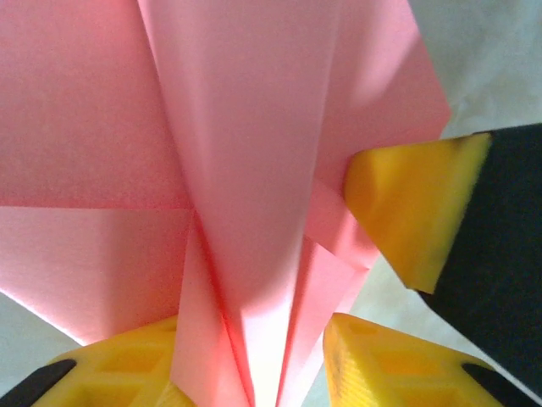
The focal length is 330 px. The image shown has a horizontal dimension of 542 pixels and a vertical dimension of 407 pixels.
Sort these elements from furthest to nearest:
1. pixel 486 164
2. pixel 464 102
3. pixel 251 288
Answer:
pixel 464 102 → pixel 251 288 → pixel 486 164

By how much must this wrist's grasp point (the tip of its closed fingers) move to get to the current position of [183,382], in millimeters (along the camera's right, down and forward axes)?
(-17, 0, -29)

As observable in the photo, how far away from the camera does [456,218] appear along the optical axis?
6.4cm

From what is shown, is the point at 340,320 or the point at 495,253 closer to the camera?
the point at 495,253

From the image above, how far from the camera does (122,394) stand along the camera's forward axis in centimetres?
5.8

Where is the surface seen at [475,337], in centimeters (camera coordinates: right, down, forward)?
(4.1, 2.5, 6.4)

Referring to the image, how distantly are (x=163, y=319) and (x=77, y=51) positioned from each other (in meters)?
0.064

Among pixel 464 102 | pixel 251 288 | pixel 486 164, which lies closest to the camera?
pixel 486 164

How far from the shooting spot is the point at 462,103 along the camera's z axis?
0.438 ft

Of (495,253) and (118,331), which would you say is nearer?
(495,253)

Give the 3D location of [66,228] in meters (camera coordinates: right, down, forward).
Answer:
(-0.043, 0.005, 0.072)

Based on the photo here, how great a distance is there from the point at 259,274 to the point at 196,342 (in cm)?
2.1

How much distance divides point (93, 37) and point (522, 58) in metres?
0.171

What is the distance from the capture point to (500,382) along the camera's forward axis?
0.188 ft

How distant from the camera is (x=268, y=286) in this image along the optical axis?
0.266 feet

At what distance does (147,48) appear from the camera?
0.244 feet

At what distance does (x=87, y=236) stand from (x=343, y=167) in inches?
2.60

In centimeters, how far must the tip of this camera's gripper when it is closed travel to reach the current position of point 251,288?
2.0

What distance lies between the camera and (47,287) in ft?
0.244

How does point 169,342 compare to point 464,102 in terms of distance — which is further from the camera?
point 464,102

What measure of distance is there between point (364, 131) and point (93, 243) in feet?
0.242

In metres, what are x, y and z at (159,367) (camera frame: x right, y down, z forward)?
(-0.020, 0.030, 0.062)

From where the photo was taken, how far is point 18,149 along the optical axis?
69 mm

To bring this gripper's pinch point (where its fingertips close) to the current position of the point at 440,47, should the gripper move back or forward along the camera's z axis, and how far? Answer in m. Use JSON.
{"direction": "forward", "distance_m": 0.028}

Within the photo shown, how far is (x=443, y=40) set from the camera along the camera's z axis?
0.121m

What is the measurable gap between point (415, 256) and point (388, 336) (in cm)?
2.0

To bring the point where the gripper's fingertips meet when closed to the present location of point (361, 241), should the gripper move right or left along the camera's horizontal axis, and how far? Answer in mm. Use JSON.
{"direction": "right", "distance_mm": 26}
